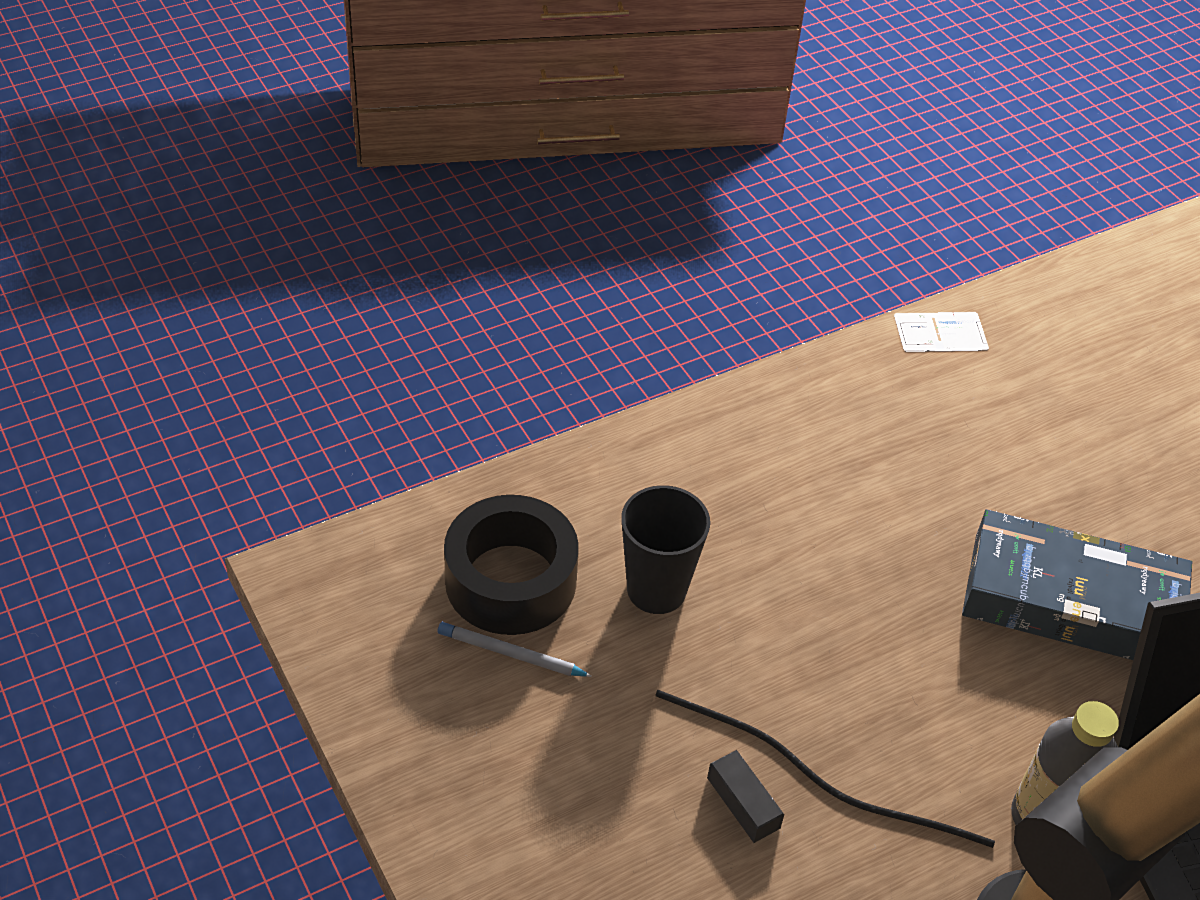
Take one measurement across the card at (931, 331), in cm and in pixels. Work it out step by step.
Physical span ≈ 8.4 cm
Edges: (899, 332), (982, 331)
Apparent span = sqrt((982 - 899)^2 + (332 - 331)^2) = 83 px
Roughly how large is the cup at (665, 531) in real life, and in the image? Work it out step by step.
Physical span ≈ 11.0 cm
Edges: (665, 485), (665, 613)
Apparent span = 613 - 485 = 128 px
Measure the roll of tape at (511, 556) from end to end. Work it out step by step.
Physical span ≈ 12.1 cm
Edges: (511, 495), (511, 634)
Apparent span = 634 - 495 = 139 px
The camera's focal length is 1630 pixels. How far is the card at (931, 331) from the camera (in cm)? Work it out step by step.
Depth = focal length * physical span / apparent span = 1630 * 8.4 / 83 = 165.0 cm
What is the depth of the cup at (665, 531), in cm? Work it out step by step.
Depth = focal length * physical span / apparent span = 1630 * 11.0 / 128 = 140.1 cm
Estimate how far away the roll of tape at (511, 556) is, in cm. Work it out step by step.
Depth = focal length * physical span / apparent span = 1630 * 12.1 / 139 = 141.9 cm
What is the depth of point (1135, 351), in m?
1.63
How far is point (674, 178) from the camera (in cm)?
297.9
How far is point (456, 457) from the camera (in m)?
2.51
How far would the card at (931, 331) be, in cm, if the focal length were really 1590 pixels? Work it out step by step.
Depth = focal length * physical span / apparent span = 1590 * 8.4 / 83 = 160.9 cm
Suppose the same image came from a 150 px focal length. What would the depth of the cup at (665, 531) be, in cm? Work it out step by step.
Depth = focal length * physical span / apparent span = 150 * 11.0 / 128 = 12.9 cm
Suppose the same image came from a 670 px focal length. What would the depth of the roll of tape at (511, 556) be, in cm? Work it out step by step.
Depth = focal length * physical span / apparent span = 670 * 12.1 / 139 = 58.3 cm
